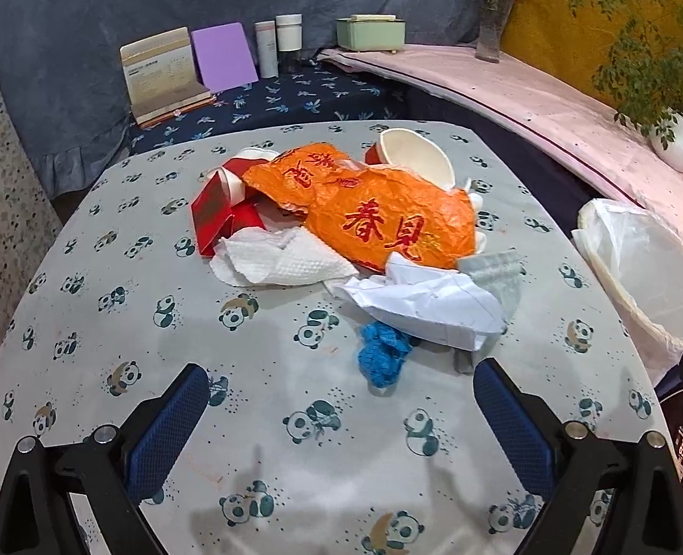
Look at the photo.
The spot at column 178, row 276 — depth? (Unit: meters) 0.289 m or so.
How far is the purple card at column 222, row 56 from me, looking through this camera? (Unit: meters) 0.766 m or so.
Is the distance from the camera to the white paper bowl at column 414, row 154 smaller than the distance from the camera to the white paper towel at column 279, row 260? no
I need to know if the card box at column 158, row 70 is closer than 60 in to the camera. yes
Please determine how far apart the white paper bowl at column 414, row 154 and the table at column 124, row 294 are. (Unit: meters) They're about 0.313 m apart.
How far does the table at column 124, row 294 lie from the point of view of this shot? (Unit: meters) It's about 0.274 m away.
